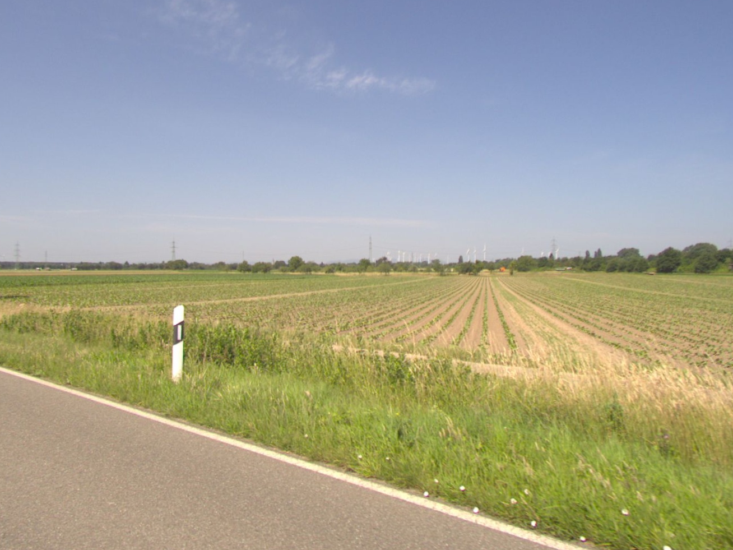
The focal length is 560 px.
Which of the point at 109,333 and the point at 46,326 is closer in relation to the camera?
the point at 109,333

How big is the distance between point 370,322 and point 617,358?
1284 centimetres

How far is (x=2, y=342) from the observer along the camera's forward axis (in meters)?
10.2

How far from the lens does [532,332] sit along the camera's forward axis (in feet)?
78.7

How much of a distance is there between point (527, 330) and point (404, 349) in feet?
41.8

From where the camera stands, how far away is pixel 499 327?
2643cm

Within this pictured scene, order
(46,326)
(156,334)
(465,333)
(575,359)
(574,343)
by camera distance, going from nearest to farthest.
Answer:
(156,334), (46,326), (575,359), (574,343), (465,333)

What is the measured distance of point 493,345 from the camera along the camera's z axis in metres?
18.3

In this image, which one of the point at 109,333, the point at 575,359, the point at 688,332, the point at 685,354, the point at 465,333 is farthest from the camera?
the point at 688,332

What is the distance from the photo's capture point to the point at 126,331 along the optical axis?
10906mm

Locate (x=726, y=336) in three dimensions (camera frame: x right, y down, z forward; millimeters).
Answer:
(14449, 2377, 24144)

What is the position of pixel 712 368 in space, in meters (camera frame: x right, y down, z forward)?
(7.67, 2.00, 13.36)

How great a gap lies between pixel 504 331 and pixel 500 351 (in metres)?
8.46

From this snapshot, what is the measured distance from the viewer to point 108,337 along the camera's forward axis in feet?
33.2

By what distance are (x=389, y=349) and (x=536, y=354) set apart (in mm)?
4199

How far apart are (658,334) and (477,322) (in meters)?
8.92

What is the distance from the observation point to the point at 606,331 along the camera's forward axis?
24265mm

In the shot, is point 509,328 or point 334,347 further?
point 509,328

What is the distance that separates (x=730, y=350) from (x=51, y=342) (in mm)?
18604

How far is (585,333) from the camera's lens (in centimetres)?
2367

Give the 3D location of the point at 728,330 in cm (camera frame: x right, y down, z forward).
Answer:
(1610, 238, 2676)

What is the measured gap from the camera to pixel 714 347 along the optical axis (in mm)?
19235

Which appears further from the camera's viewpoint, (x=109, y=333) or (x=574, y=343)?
(x=574, y=343)
